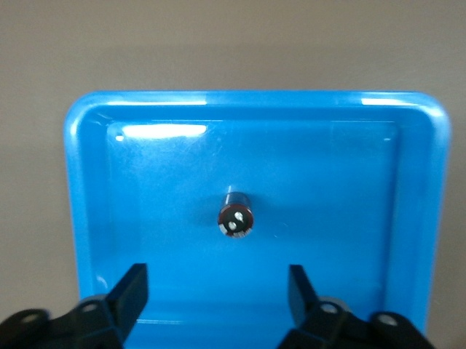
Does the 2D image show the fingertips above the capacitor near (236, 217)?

No.

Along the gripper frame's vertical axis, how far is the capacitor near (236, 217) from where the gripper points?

Go 1.0 inches up.

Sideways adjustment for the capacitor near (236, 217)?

1 centimetre to the right.

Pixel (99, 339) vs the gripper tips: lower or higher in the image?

In the image, pixel (99, 339) appears lower than the gripper tips.

